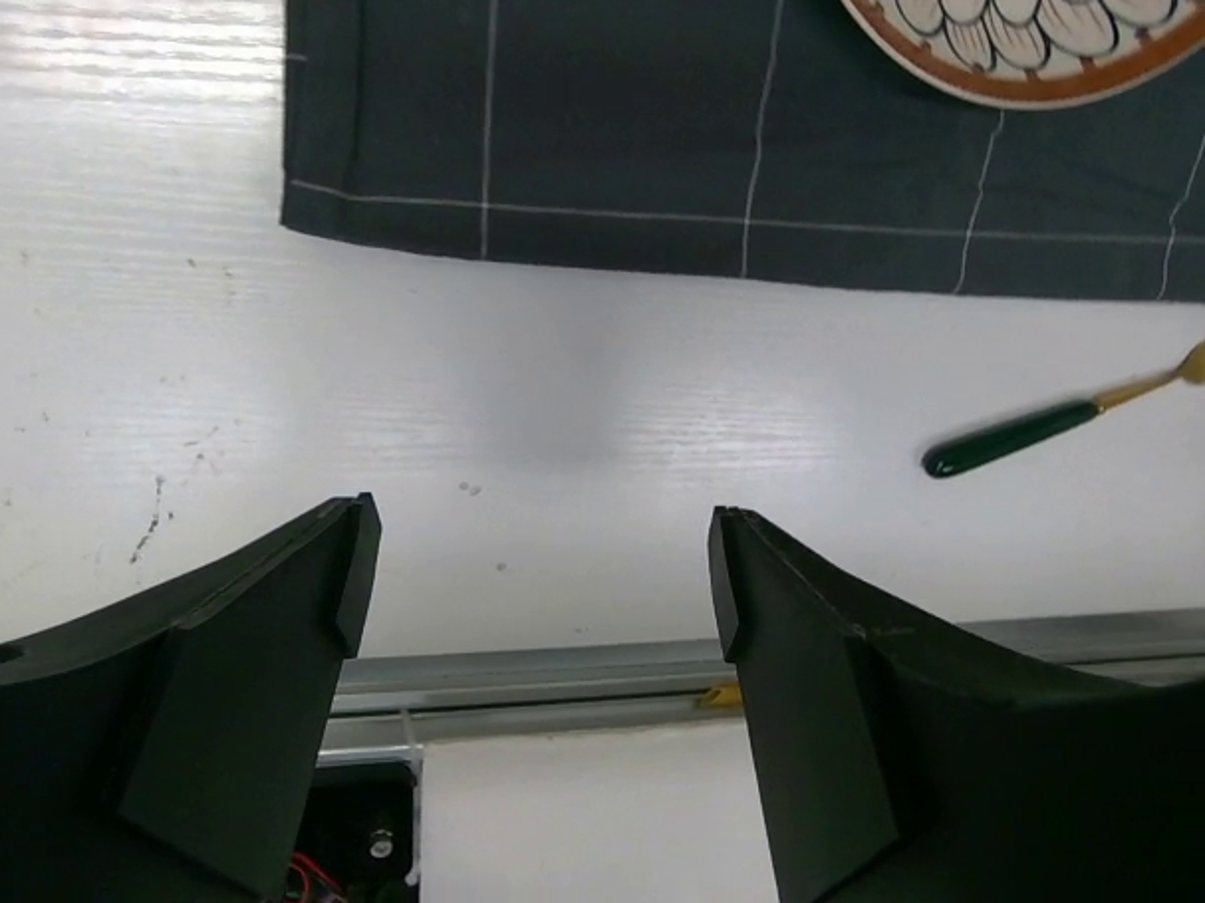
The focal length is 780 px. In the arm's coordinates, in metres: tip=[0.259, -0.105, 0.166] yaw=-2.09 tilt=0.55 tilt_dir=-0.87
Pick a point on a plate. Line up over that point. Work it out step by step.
Plate: at (1003, 28)
Spot straight below the gripper: (469, 329)
Gap right in the image ≈ 0.187 m
Gap up in the image ≈ 0.104 m
Image right, in the arm's axes = (cos(yaw), sin(yaw)) = (cos(-2.09), sin(-2.09)) = (-0.496, -0.868)
Image up, in the arm's axes = (-sin(yaw), cos(yaw)) = (0.868, -0.496)
Move = gap right × image right + gap up × image up = 0.187 × (-0.496, -0.868) + 0.104 × (0.868, -0.496) = (-0.002, -0.214) m
Goal = tip + move = (0.259, -0.105) + (-0.002, -0.214) = (0.257, -0.319) m
Distance to move = √((-0.002)² + (-0.214)²) = 0.214 m
Already lined up (within 0.02 m)? 0.214 ≥ 0.02, so no
